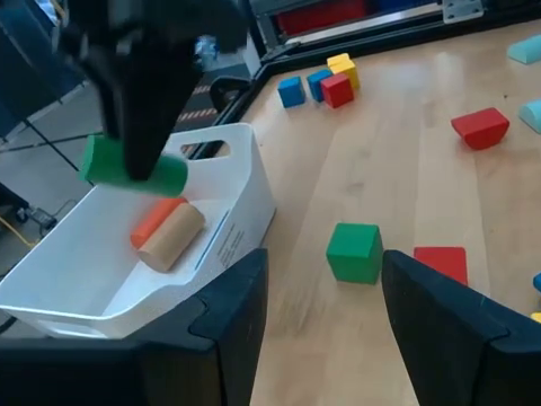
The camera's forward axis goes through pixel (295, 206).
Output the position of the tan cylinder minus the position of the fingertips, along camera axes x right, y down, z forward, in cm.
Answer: -11.8, 0.6, 20.9
